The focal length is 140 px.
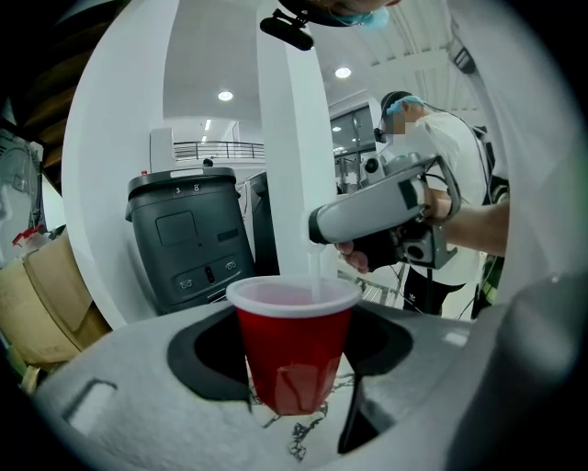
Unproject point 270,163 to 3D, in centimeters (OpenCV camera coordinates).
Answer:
(-10.7, -31.3, 57.0)

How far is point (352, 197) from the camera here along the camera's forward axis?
0.077m

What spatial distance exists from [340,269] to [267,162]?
647 mm

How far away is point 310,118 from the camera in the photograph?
426 mm

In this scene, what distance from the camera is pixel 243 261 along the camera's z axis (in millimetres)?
728

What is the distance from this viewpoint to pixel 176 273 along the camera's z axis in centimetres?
48.1

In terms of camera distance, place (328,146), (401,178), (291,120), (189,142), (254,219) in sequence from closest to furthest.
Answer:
1. (401,178)
2. (291,120)
3. (328,146)
4. (254,219)
5. (189,142)

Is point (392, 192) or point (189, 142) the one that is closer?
point (392, 192)

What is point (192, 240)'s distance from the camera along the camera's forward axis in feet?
1.708

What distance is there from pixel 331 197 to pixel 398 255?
18.06 inches

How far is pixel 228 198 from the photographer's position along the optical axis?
2.089 ft

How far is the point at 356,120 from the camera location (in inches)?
152.58

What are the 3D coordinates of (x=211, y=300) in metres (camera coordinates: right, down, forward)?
(-0.414, 0.332, 0.594)

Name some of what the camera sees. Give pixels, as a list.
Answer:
- brush [316, 271]

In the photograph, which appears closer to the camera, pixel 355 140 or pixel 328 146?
pixel 328 146

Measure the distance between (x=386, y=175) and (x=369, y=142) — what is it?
17.840 feet

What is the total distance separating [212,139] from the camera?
3817 millimetres

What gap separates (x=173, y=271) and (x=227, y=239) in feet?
0.951
